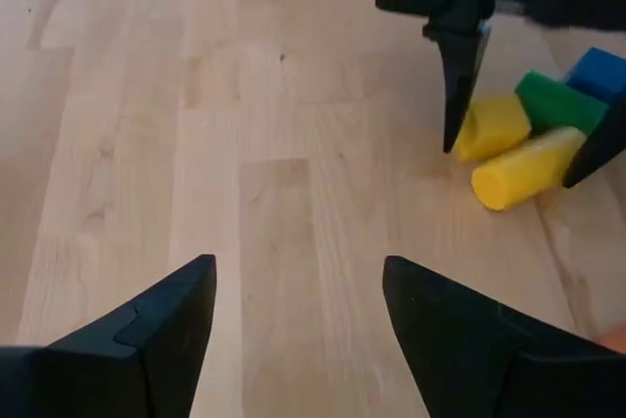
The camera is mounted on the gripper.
Compute the lateral displacement of the green block near (560, 101) from the center of the fingertips. (in inches) 6.8 right
How long is a straight line from the fingertips to the blue block near (603, 71)? (in inches) Number only. 10.1
What vertical correction in the tool frame aligns the tool tip with the green block near (560, 101)? (in inches) 1.6 up
